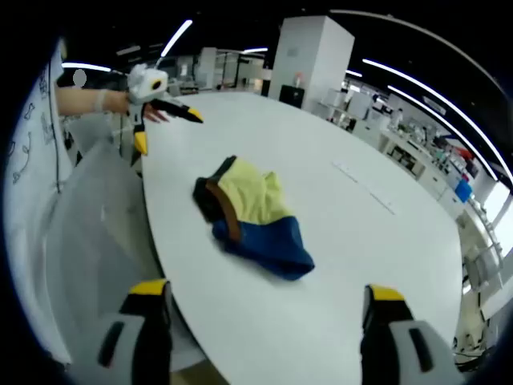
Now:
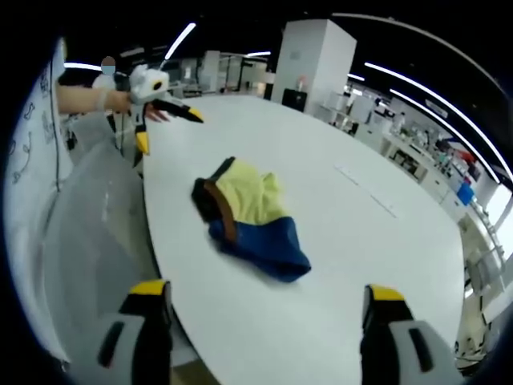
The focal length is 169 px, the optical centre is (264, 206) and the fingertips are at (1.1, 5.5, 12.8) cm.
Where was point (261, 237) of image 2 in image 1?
[264, 236]
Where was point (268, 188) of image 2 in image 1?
[270, 187]
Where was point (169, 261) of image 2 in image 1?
[171, 260]
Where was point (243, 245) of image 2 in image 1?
[247, 244]
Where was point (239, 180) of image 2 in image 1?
[241, 179]
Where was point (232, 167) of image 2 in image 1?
[233, 166]
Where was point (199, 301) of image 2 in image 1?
[204, 301]
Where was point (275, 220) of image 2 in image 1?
[278, 219]
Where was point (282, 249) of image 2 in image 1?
[286, 248]
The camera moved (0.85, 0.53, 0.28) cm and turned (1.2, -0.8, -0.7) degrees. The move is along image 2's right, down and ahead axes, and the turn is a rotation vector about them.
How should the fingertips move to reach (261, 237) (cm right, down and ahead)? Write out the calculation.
Match in image 1: (264, 236)
Lens distortion: small
Without the rotation = (264, 236) rotated by (-1.2, 0.8, 0.7) degrees = (266, 240)
Shift in x = 266 − 261 = 5 px, too small to triangulate
Depth by eye ≈ 24.7 cm
Right of the camera = (x − centre x) × depth ÷ focal length = (261 − 264) × 24.7 ÷ 169 = -0.4 cm
Down from the camera = (y − centre y) × depth ÷ focal length = (237 − 206) × 24.7 ÷ 169 = 4.5 cm
Offset = (right, down, depth) − fingertips = (-0.4, 4.5, 24.7) − (1.1, 5.5, 12.8) = (-1.5, -1.0, 11.9) cm
Would closing now pinch that exact spot? no
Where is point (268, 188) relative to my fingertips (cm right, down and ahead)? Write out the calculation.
Match in image 1: (270, 187)
Lens distortion: small
Without the rotation = (270, 187) rotated by (-1.2, 0.8, 0.7) degrees = (273, 191)
Shift in x = 273 − 268 = 5 px, too small to triangulate
Depth by eye ≈ 33.9 cm
Right of the camera ≈ 0.9 cm
Down from the camera ≈ -3.8 cm
Offset = (right, down, depth) − fingertips = (0.9, -3.8, 33.9) − (1.1, 5.5, 12.8) = (-0.2, -9.3, 21.1) cm
Would closing now pinch that exact spot? no
